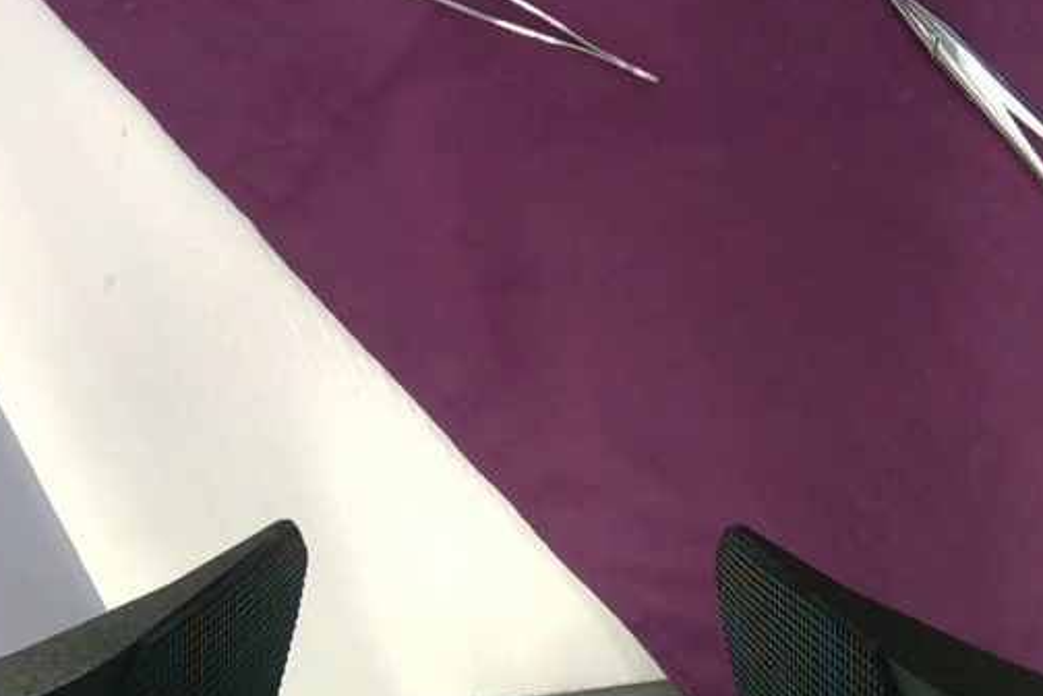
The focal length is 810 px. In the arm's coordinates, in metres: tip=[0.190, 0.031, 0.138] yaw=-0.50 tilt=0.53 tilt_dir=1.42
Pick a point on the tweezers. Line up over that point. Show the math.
Tweezers: pixel (576, 40)
Going straight down, the gripper lands at: (589, 351)
Gap right in the image ≈ -0.007 m
Gap up in the image ≈ 0.093 m
Image right, in the arm's axes = (cos(yaw), sin(yaw)) = (cos(-0.50), sin(-0.50)) = (0.878, -0.479)
Image up, in the arm's axes = (-sin(yaw), cos(yaw)) = (0.479, 0.878)
Move = gap right × image right + gap up × image up = -0.007 × (0.878, -0.479) + 0.093 × (0.479, 0.878) = (0.038, 0.085) m
Target = tip + move = (0.190, 0.031) + (0.038, 0.085) = (0.228, 0.116) m
Length of the move = √(0.038² + 0.085²) = 0.093 m
Lined up already (within 0.02 m)? 0.093 ≥ 0.02, so no
